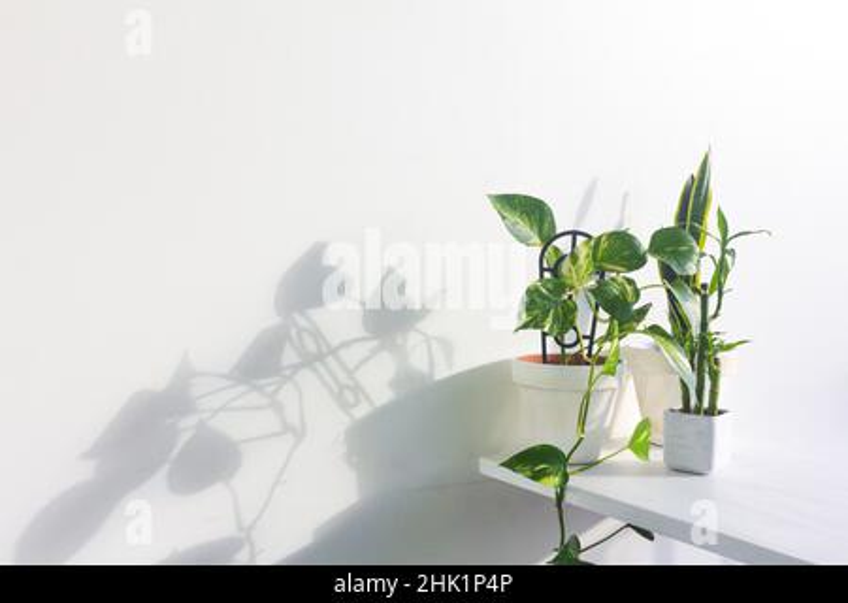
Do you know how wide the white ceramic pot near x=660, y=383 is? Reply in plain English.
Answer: Maybe 0.12 m.
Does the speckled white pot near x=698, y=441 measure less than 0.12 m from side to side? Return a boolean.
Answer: True
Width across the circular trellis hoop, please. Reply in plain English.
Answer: Just about 0.07 m.
